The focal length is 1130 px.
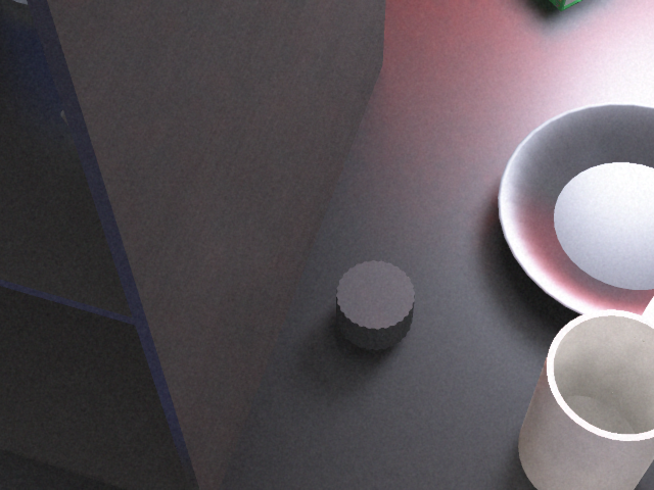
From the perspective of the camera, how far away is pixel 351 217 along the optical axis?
0.675 meters

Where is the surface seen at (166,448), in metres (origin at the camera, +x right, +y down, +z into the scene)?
(-0.085, 0.108, 0.593)

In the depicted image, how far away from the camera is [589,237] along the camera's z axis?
0.662m

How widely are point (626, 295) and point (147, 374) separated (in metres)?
0.272

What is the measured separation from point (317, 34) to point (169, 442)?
0.748ft

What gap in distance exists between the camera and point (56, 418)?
1.978ft

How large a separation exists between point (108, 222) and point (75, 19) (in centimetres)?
8.1

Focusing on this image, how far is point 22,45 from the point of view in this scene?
465 mm

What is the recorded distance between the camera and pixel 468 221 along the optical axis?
2.209ft

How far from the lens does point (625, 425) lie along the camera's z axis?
60.0 centimetres

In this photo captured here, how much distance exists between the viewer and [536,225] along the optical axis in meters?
0.660

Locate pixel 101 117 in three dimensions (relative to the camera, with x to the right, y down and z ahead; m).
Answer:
(-0.062, -0.035, 0.308)

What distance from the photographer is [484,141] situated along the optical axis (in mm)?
704

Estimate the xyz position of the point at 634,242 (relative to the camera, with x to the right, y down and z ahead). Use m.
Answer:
(0.179, -0.001, 0.660)

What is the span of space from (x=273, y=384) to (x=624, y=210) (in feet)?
0.768

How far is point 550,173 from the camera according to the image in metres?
0.679
